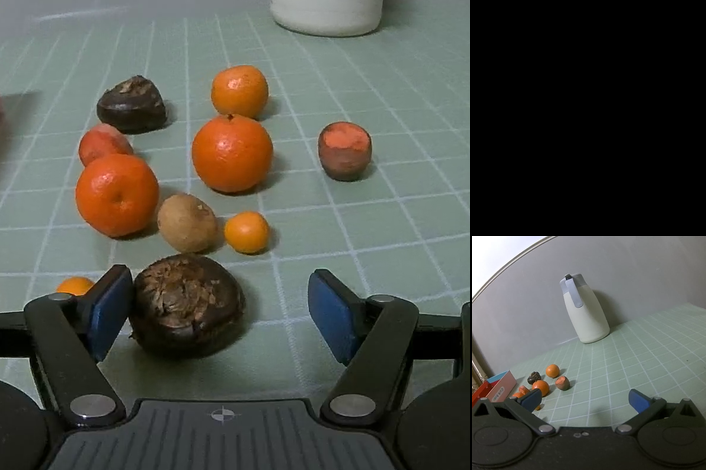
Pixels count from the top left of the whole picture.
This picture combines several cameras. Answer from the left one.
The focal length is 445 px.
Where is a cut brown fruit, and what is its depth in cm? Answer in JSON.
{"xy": [344, 151], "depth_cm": 22.1}
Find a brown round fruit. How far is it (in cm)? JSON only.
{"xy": [186, 223], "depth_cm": 18.3}
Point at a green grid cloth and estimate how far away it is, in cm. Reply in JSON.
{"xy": [460, 129], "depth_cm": 27.8}
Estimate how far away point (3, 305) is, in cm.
17.1
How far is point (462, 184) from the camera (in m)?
0.229
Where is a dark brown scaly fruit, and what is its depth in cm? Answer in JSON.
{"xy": [186, 303], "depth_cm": 14.2}
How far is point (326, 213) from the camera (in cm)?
21.6
